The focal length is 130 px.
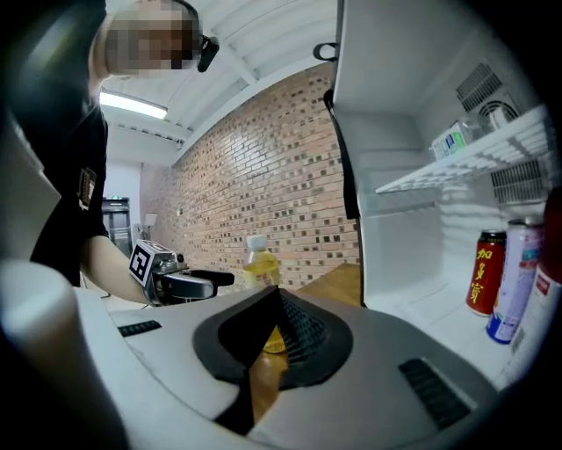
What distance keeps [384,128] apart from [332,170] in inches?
29.75

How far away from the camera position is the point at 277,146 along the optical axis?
1112 mm

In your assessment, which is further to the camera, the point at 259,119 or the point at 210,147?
the point at 210,147

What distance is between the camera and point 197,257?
2019 mm

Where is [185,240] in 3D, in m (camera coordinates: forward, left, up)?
(2.171, 1.804, -0.340)

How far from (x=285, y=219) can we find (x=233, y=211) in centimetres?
68.3

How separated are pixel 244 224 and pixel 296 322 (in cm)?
139.1

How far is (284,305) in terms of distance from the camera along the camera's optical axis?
9.1 centimetres

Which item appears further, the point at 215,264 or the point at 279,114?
the point at 215,264

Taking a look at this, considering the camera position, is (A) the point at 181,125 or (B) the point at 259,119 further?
(A) the point at 181,125

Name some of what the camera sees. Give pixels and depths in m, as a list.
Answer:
- bottle (256, 264): 0.218 m

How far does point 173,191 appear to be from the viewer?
2.296 metres

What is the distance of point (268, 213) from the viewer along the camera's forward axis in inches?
48.78

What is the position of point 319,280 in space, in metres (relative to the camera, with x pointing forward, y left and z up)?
(0.479, -0.149, -0.228)

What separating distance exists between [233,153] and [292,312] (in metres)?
1.662

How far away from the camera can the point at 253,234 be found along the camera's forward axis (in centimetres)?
136.0

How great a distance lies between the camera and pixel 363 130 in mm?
218

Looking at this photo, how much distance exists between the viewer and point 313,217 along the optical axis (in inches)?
40.53
